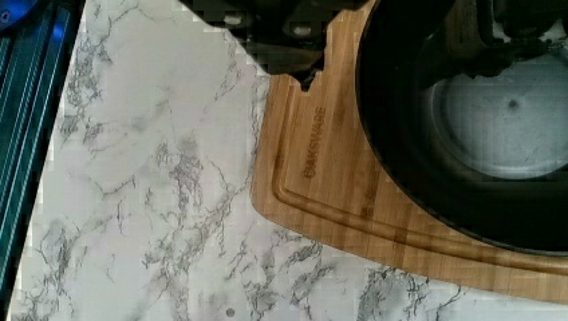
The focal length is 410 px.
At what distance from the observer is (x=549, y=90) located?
24.5cm

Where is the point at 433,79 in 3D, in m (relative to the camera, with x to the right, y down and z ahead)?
(0.087, -0.047, 0.252)

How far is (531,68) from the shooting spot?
250 mm

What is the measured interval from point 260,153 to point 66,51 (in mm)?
233

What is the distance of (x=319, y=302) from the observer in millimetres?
284

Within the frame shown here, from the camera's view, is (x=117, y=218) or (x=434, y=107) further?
(x=117, y=218)

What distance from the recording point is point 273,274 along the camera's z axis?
0.969 feet

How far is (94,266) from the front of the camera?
34.1cm

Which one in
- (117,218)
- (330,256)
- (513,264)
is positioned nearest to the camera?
(513,264)

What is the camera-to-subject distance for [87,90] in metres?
0.37

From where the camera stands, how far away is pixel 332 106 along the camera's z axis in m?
0.28

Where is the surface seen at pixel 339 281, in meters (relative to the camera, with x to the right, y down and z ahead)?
(0.033, 0.086, 0.282)

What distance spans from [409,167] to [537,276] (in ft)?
0.32

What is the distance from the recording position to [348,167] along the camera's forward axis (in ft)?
0.89

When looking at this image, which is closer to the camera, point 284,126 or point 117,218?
point 284,126

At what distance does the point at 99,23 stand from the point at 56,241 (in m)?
0.20

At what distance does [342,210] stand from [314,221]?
2.0 centimetres

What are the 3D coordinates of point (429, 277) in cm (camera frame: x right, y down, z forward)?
(8.3, 7.3, 24.9)

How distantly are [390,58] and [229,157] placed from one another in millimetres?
143

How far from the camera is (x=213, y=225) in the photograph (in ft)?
1.03

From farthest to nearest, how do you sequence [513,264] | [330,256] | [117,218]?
[117,218]
[330,256]
[513,264]

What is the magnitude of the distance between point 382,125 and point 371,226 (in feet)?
0.23

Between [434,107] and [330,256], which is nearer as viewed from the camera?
[434,107]
